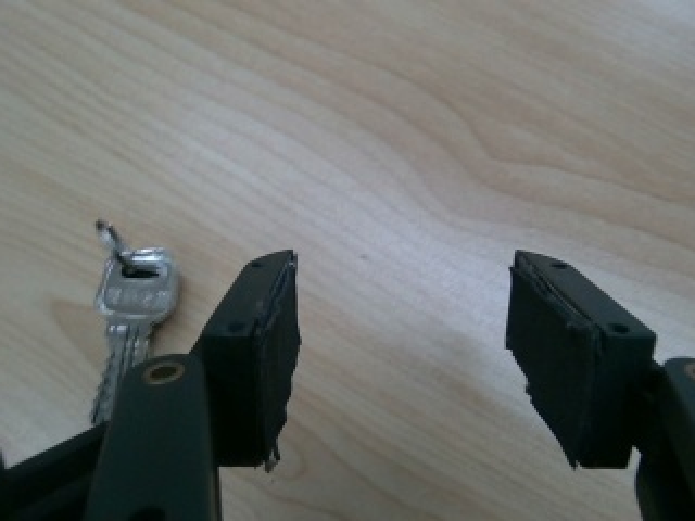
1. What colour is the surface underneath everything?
The surface is a light tan wood colour.
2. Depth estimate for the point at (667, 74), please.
163 mm
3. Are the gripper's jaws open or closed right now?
They are open.
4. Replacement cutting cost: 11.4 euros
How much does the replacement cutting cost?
11.4 euros
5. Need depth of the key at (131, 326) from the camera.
148 mm
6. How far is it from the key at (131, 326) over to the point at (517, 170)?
136 mm
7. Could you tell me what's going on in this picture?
A dark two-fingered gripper is held over a wood-grained surface. Silvery metal keys with a small ring lie on the left, partly hidden by the gripper. The area between the fingers is empty.
